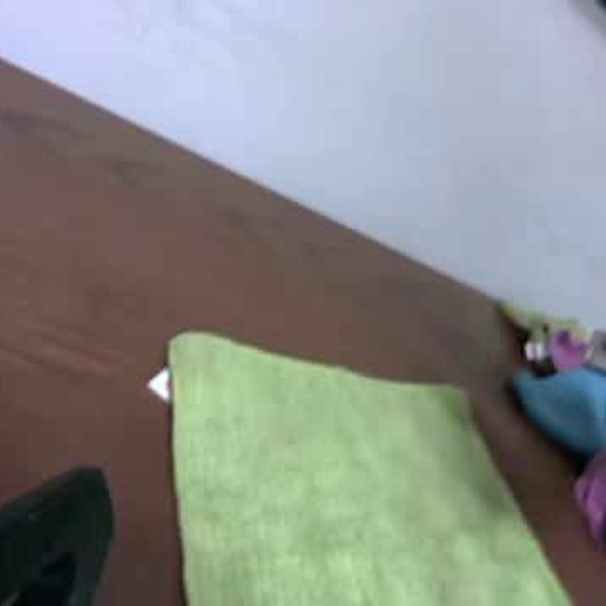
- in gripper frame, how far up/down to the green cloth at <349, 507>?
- Down by 20.8 cm.
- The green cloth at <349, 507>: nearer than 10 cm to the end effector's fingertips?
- No.
